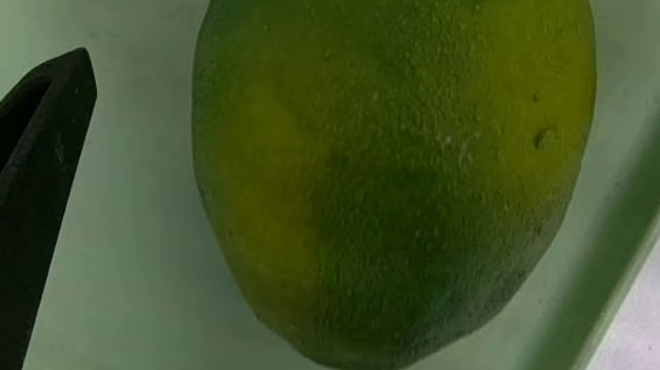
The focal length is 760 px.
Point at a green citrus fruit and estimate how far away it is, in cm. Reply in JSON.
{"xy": [391, 106], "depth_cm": 9.6}
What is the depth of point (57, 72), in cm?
11.1
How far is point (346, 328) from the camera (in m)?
0.110
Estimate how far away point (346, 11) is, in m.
0.097
